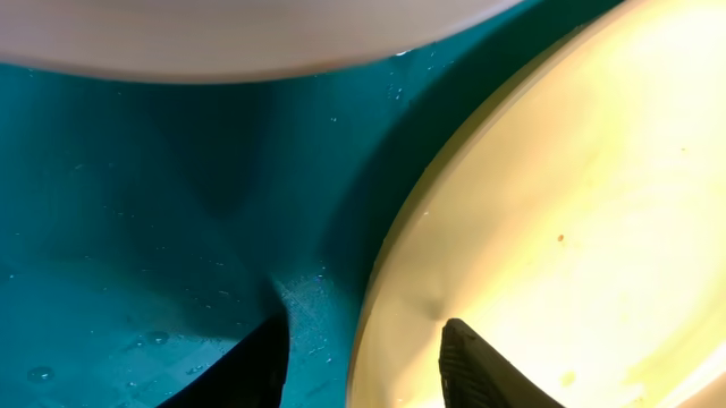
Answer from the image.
Q1. Give me the in-plane correction for aiming the gripper at the tray at pixel <135, 204>. In centimetres, please.
A1. Correction is 4.6 centimeters left and 3.9 centimeters up.

